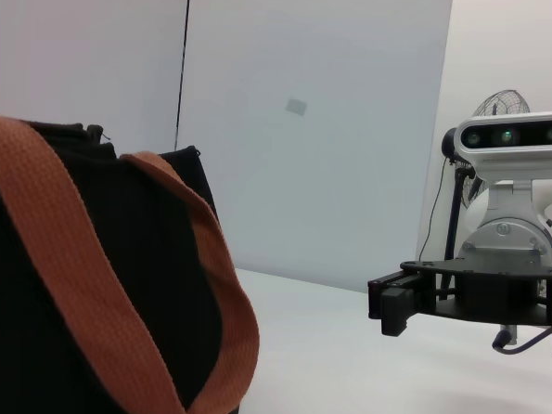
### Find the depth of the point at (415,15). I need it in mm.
In this image, the depth of the point at (415,15) is roughly 789 mm.

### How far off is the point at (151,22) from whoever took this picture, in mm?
The distance between the lens and the point at (151,22) is 812 mm.

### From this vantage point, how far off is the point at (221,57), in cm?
In camera coordinates, the point at (221,57) has a depth of 87.8 cm.

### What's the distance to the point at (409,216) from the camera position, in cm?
The z-distance from the camera to the point at (409,216) is 81.8 cm.

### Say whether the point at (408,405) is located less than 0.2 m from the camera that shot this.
no

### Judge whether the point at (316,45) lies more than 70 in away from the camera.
no

